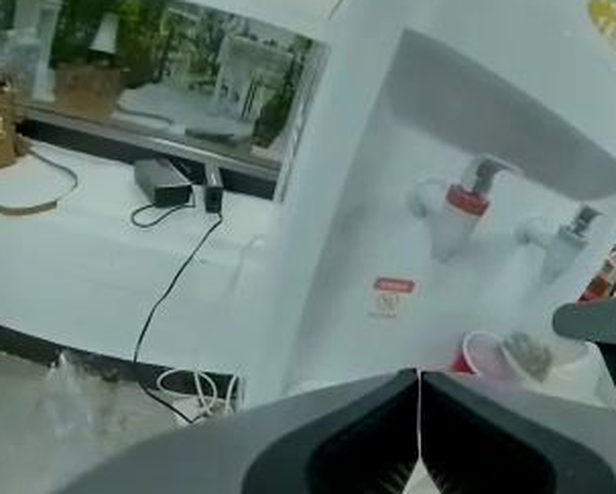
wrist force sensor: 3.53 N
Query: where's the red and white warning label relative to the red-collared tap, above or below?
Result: The warning label is below the red-collared tap.
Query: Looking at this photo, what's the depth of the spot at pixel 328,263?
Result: ~0.212 meters.
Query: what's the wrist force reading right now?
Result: The wrist force sensor reads 3.53 N.
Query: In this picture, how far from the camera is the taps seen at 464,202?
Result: ~0.150 meters.
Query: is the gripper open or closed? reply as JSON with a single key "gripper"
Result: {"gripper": "closed"}
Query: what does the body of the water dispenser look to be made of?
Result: It looks like white plastic.
